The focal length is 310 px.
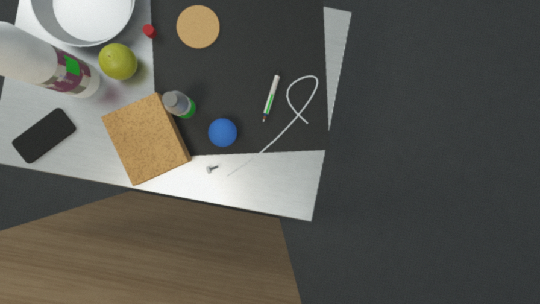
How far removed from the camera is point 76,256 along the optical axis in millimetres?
765

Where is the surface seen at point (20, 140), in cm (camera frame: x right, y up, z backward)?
(-59.8, 2.7, -73.4)

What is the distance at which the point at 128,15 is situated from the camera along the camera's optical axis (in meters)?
0.743

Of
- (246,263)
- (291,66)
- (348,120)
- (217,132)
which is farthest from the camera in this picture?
(348,120)

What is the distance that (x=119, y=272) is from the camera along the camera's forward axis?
2.377 feet

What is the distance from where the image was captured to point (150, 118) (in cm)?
70.3

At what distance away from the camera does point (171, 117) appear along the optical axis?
738mm

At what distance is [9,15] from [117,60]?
1.524 m

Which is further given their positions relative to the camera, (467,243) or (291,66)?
(467,243)

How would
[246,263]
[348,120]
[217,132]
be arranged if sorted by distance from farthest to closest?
[348,120]
[246,263]
[217,132]

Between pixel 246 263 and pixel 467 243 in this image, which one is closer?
pixel 246 263

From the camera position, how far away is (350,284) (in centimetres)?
169.7

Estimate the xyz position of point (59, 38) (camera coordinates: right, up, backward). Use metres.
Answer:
(-0.483, 0.260, -0.703)

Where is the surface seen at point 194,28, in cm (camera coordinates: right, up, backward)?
(-18.3, 30.1, -74.6)

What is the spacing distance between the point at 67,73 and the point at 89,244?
48.5cm

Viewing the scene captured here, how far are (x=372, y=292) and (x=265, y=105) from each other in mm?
1424

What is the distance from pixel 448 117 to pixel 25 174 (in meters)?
2.333

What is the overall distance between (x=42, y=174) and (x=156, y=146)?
4.453 feet

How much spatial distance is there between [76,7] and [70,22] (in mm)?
39

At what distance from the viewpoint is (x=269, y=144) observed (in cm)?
75.4

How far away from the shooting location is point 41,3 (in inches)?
28.18

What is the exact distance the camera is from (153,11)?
748mm
